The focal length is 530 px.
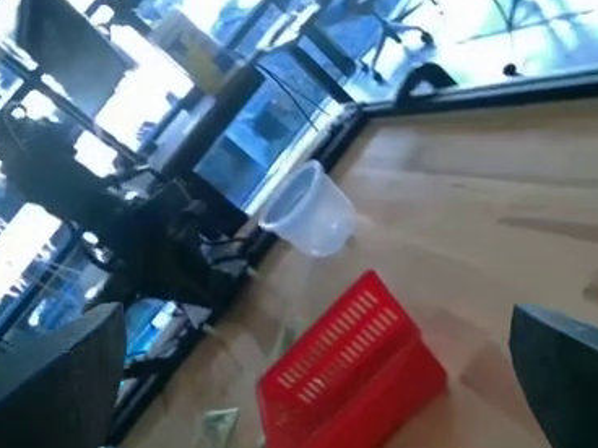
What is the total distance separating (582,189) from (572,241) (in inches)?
2.05

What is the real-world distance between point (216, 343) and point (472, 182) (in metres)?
0.42

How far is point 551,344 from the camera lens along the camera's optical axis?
3.72 inches

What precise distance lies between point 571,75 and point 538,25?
229.9cm

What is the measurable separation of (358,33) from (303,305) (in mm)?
2975

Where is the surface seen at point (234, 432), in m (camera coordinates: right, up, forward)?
(-0.070, -0.224, 0.561)

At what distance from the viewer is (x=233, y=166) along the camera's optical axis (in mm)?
3030

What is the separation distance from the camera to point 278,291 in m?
0.71

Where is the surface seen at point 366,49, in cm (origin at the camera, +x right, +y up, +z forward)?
(41.3, 108.5, 333.6)

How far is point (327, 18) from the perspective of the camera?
10.557 feet

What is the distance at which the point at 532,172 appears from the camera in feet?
1.57

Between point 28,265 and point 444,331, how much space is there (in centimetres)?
324.3

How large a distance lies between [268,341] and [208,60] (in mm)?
882

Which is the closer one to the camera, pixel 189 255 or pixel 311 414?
pixel 311 414

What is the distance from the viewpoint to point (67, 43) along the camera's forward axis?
1246 mm

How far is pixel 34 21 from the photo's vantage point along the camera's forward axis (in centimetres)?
121.4

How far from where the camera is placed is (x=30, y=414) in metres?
0.07

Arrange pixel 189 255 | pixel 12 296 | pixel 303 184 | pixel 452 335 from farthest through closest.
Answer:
1. pixel 12 296
2. pixel 303 184
3. pixel 189 255
4. pixel 452 335

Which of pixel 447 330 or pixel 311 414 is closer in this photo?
pixel 447 330

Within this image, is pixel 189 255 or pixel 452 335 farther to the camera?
pixel 189 255

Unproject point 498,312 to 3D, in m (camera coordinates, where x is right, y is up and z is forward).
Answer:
(0.149, -0.067, 0.403)

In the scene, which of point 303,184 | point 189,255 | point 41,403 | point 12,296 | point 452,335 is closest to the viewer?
point 41,403

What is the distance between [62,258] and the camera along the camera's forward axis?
3191 millimetres
